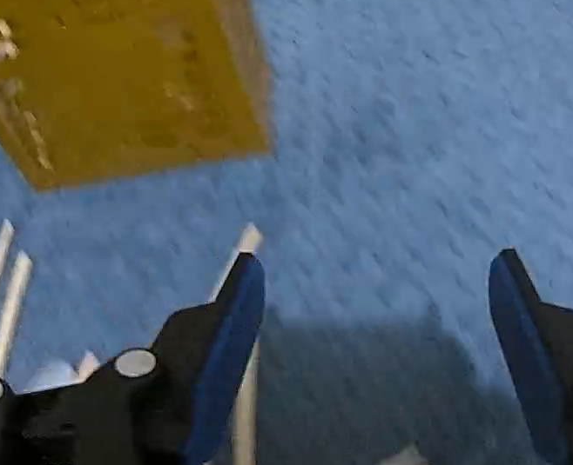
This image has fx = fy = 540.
**Question:** Please verify whether the lens is less than 55 centimetres from pixel (x=347, y=260). (yes/no)
**Answer:** yes

**Question:** Tell me the distance from the viewpoint to pixel (x=82, y=288). Give it in centimetres. Round it.
**Answer:** 25 centimetres

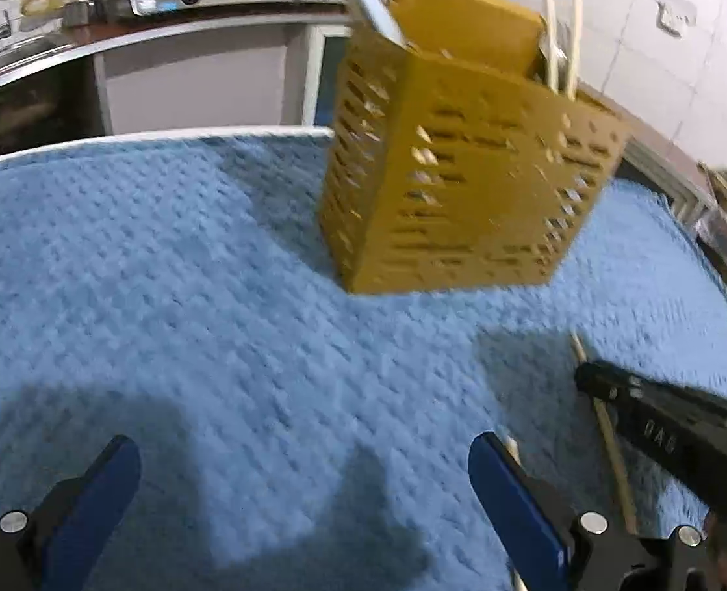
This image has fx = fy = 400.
**Question:** Please verify whether the lens is less than 8 centimetres from pixel (x=48, y=343). (yes/no)
**Answer:** no

**Question:** Tell me the distance from the viewpoint to pixel (x=12, y=279). Give it in centimetres. Round it.
**Answer:** 17 centimetres

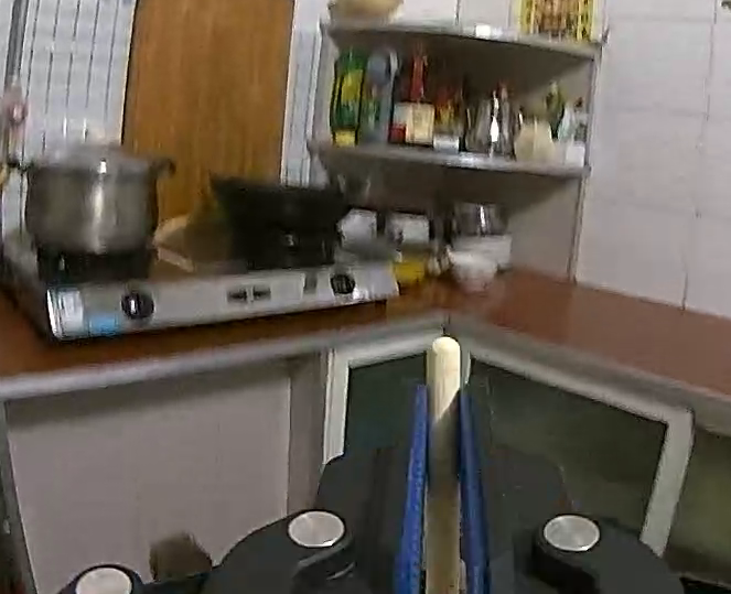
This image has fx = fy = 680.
**Question:** Please verify whether the lens is less than 300 centimetres from pixel (x=638, y=288). (yes/no)
**Answer:** yes

**Question:** Tell me the distance from the viewpoint to pixel (x=601, y=25). Give it in centimetres. Round it.
**Answer:** 165 centimetres

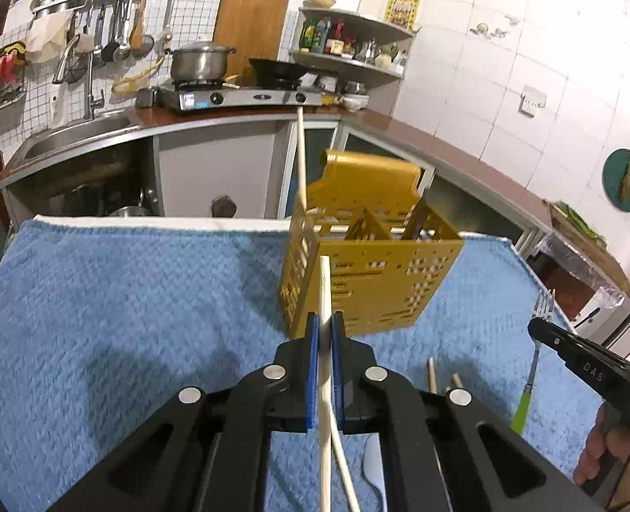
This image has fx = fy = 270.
**Question:** Please verify whether the lens is less than 10 centimetres from pixel (x=178, y=327). (yes/no)
**Answer:** no

**Question:** Tell me the distance from the viewpoint to pixel (x=322, y=354). Give it in centimetres. Round it.
**Answer:** 12 centimetres

